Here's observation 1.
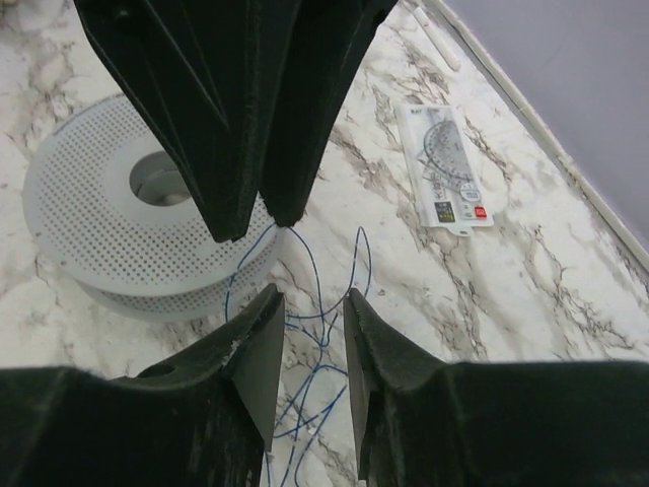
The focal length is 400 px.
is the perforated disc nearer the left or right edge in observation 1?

Left

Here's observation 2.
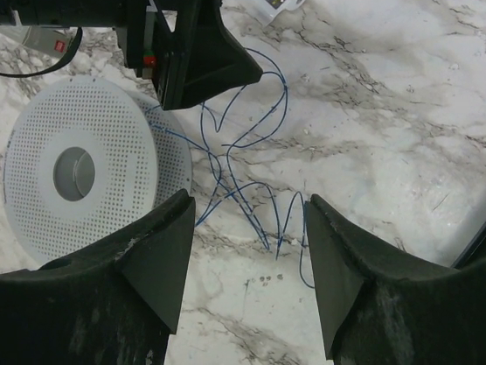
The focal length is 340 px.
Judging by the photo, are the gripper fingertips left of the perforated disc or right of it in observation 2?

Right

